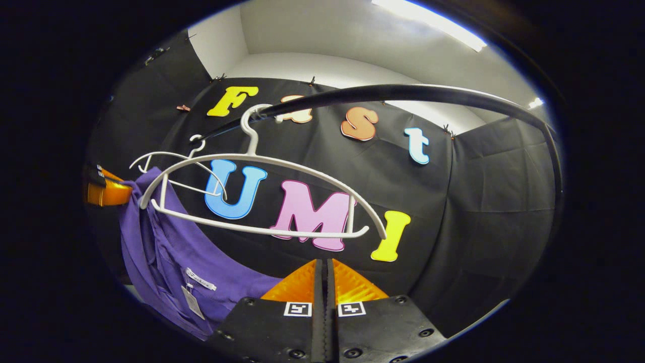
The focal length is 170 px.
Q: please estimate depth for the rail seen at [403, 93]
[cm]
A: around 9.9 centimeters
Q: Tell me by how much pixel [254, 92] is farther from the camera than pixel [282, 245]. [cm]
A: around 18.0 centimeters
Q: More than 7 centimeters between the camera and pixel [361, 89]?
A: yes
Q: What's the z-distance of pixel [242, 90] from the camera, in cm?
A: around 75.9 centimeters
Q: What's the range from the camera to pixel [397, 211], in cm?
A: around 68.8 centimeters
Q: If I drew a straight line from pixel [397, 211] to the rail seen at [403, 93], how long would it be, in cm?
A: around 68.8 centimeters
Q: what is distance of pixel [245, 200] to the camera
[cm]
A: around 59.5 centimeters
